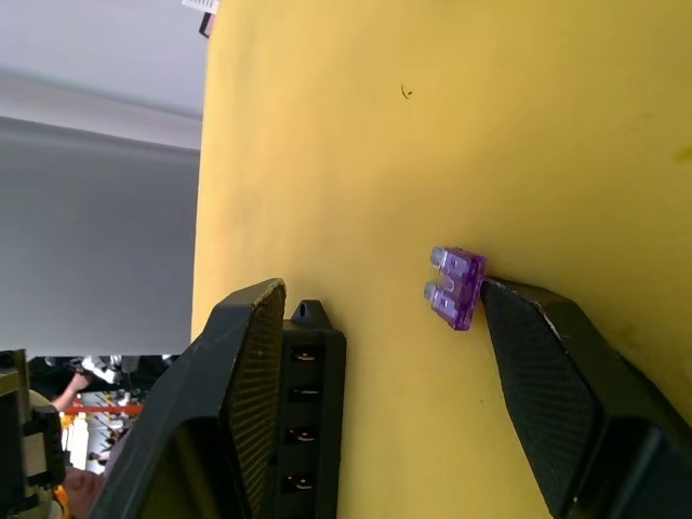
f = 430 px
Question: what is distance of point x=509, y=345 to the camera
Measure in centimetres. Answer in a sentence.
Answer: Along the camera's viewing axis, point x=509, y=345 is 8.7cm out.

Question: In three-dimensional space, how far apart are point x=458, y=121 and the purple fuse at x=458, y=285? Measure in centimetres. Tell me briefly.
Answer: Straight-line distance, point x=458, y=121 to the purple fuse at x=458, y=285: 4.2cm.

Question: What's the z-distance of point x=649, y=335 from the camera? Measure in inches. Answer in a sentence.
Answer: The range from the camera to point x=649, y=335 is 2.5in.

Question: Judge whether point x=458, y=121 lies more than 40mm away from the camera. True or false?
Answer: True.

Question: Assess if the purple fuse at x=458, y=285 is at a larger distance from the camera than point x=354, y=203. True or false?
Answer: False.

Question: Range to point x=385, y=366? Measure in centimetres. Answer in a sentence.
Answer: Point x=385, y=366 lies at roughly 12.8cm from the camera.

